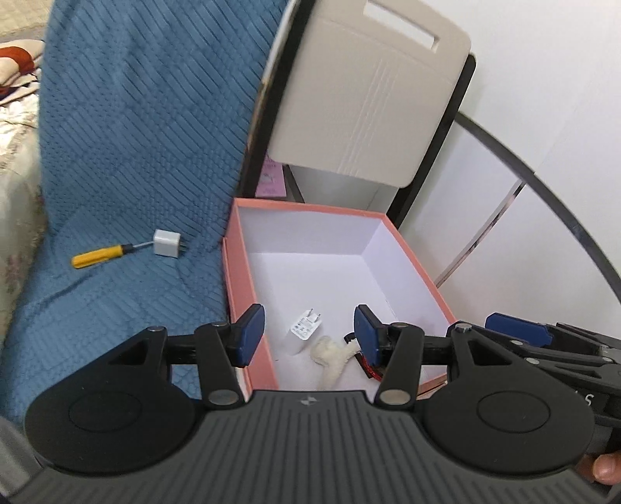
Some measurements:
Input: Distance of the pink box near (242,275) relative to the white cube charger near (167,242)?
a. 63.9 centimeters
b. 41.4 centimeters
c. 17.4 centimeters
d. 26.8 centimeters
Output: c
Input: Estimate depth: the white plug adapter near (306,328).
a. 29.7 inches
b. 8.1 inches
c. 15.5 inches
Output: c
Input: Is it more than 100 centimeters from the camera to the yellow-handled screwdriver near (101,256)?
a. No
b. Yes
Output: a
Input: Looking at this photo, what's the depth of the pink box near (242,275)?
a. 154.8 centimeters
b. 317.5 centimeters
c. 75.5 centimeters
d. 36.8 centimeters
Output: d
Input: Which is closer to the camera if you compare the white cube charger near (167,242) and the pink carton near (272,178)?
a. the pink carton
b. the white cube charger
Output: b
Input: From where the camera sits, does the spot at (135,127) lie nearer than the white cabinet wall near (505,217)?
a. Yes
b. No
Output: a
